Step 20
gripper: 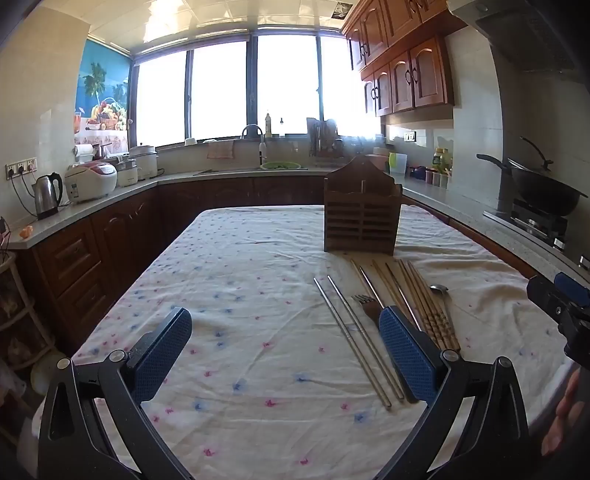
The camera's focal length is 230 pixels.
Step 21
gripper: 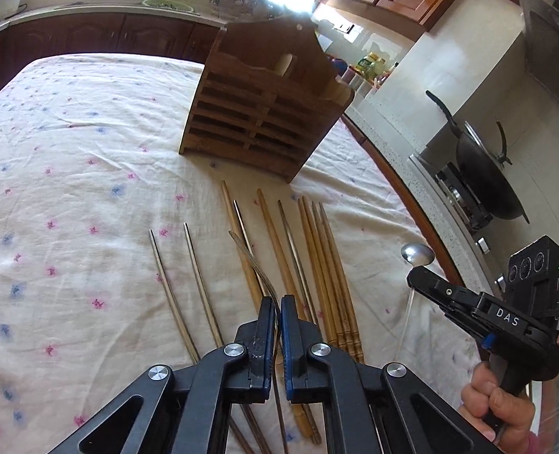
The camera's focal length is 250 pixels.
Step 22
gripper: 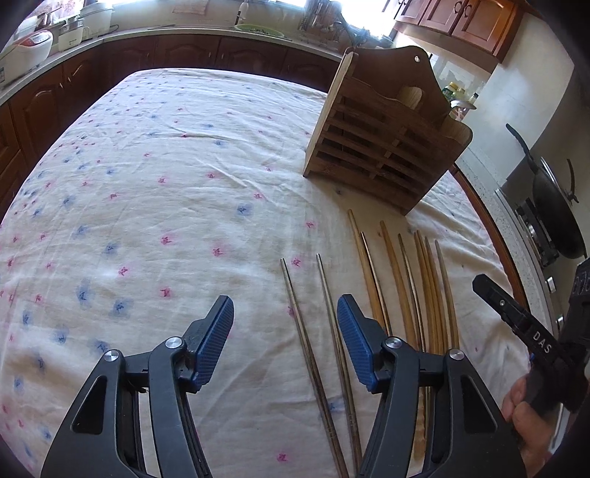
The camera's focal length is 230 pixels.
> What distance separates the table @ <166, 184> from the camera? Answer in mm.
175 millimeters
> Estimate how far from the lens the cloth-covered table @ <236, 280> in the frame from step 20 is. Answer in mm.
341 millimeters
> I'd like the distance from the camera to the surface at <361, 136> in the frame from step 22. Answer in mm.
188 millimeters
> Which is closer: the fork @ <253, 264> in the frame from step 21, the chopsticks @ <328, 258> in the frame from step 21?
The fork
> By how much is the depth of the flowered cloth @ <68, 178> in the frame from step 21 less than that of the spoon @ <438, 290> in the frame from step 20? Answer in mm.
136 millimeters
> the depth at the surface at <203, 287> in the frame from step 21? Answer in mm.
165 millimeters
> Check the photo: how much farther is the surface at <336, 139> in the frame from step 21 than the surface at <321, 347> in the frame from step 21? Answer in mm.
420 millimeters
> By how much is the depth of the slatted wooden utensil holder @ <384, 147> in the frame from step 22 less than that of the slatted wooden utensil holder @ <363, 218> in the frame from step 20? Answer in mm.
209 millimeters
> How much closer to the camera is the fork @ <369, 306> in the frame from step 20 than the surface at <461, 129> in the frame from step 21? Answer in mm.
377 millimeters
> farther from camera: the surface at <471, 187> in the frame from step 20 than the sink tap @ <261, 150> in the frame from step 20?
No
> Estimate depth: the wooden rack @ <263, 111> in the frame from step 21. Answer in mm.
223 millimeters
